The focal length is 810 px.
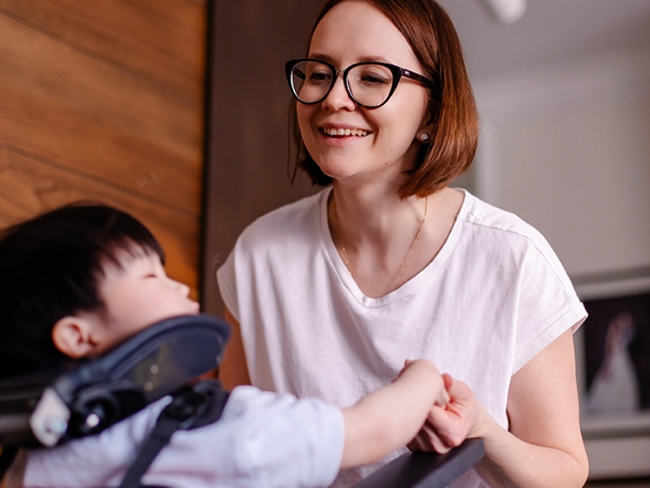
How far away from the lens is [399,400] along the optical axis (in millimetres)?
640

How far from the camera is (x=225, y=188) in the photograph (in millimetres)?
1803

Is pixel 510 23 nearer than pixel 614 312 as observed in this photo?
Yes

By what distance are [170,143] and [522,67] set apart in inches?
63.2

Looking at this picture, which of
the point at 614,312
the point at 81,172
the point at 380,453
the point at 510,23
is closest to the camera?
the point at 380,453

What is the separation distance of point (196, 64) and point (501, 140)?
1.67 meters

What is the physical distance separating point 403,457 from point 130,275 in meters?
0.28

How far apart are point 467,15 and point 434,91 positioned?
1.66m

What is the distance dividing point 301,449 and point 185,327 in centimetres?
12

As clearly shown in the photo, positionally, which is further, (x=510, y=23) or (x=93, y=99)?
(x=510, y=23)

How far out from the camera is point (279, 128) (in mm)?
1783

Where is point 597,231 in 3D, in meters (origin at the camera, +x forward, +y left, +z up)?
(3.23, -1.08, 0.05)

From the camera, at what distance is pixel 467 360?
101cm

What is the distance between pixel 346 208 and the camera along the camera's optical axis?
110 cm

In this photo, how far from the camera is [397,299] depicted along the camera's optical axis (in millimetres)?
1037

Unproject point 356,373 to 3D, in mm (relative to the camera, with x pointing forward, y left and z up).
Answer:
(1047, -41, -168)

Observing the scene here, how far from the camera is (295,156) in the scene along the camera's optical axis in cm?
130

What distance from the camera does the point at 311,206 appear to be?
1181 mm

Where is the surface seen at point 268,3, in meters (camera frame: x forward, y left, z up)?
(1.80, 0.13, 0.53)

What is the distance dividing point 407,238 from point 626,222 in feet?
7.93

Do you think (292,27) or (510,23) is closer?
(292,27)

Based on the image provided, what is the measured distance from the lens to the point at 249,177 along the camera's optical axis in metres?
1.79

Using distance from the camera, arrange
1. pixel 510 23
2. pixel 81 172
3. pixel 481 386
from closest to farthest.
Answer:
pixel 481 386
pixel 81 172
pixel 510 23
